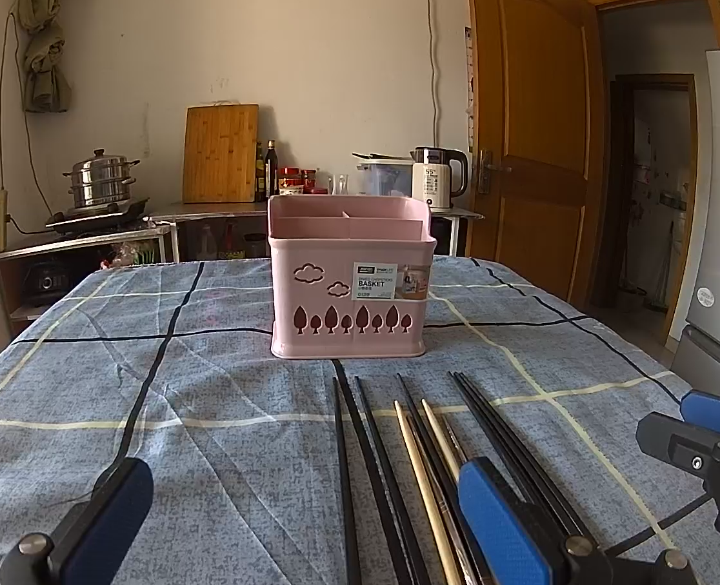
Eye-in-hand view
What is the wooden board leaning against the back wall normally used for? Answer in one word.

Cutting

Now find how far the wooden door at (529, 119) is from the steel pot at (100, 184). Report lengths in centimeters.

169.3

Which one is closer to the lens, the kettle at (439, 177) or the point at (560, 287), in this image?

kettle at (439, 177)

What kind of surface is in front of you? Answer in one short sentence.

It is a flat surface covered with a blue-grey cloth that has black and pale yellow lines.

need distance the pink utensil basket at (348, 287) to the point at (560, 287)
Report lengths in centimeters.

174.5

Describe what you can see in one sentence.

A pink plastic basket stands on a checked cloth with several black and light-coloured chopsticks lying in front of it, while a steel steamer pot, a cutting board, a kettle and a wooden door are visible behind.

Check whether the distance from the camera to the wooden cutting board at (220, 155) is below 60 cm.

no

